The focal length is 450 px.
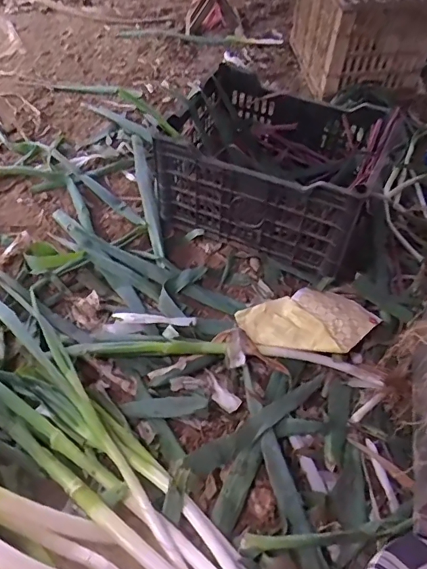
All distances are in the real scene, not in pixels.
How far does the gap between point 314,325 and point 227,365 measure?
0.628 feet

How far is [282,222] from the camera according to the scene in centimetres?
97.2

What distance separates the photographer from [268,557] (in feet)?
2.176

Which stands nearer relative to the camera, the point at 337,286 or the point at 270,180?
the point at 270,180

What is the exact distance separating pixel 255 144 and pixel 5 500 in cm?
96.6

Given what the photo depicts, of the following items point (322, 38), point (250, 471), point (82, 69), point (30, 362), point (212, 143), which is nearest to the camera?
point (250, 471)

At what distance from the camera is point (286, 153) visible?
1.180 m

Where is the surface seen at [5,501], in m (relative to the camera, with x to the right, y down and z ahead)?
(-0.297, 0.309, 0.639)

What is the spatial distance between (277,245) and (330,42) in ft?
2.571

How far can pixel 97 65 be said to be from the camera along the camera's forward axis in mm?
1668

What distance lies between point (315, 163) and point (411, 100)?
753mm

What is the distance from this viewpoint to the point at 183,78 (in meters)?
1.579

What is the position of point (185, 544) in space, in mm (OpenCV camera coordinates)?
(-42, 393, 678)

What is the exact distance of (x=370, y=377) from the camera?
868 mm

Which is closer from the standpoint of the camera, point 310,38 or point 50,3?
point 310,38

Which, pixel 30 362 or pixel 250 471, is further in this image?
pixel 30 362

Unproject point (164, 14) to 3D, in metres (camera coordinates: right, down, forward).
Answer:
(-0.216, -1.177, 1.942)

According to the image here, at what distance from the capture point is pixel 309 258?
100.4 cm

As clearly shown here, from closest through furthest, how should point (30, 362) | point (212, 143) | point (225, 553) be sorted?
point (225, 553) → point (30, 362) → point (212, 143)

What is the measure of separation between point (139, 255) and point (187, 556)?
2.034ft

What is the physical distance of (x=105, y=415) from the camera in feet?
2.626

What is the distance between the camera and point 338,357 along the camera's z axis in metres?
0.877

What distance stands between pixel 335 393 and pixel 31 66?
1548mm
